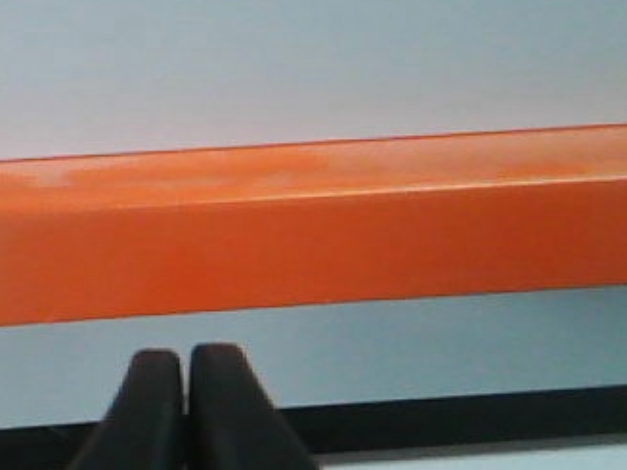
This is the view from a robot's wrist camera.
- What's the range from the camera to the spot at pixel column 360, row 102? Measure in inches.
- 7.6 in.
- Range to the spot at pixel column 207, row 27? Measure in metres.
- 0.179 m.
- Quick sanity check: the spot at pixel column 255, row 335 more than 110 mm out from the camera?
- Yes.
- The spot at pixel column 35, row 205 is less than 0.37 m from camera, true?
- Yes.
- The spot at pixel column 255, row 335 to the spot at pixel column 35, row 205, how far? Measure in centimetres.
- 6.1 cm.
